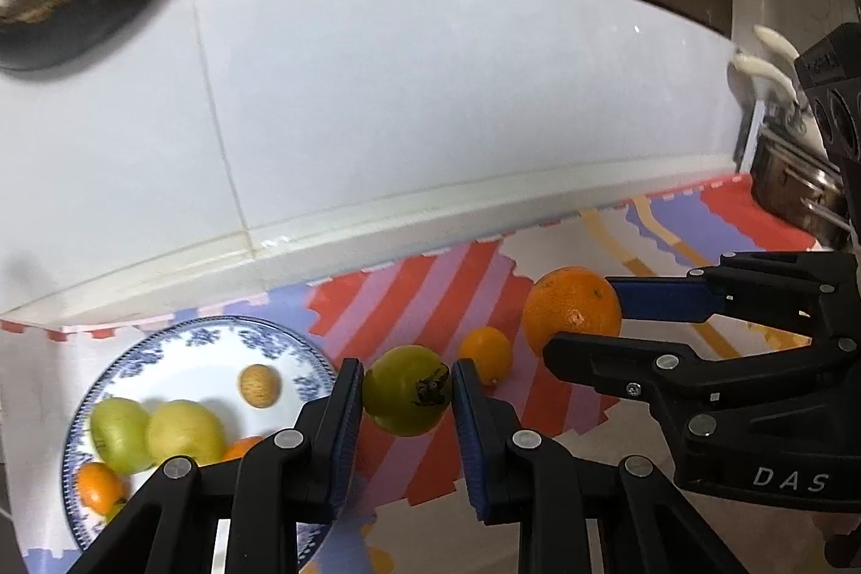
If every pixel's y is replaced by the image height minus y, which side of the green tomato located at (405, 386) does the small tan round fruit located at (259, 383) land on, right or left?
A. left
B. right
Answer:
A
Using a depth slice that isolates whichever of the small tan round fruit located at (259, 383) and the green tomato located at (405, 386) is nearer, would the slice contain the green tomato located at (405, 386)?
A. yes
B. no
Answer:
A
Of the small tan round fruit located at (259, 383) and the green tomato located at (405, 386), how many sit further right in the photo than the green tomato located at (405, 386): none or one?
A. one
B. none
Answer:
B
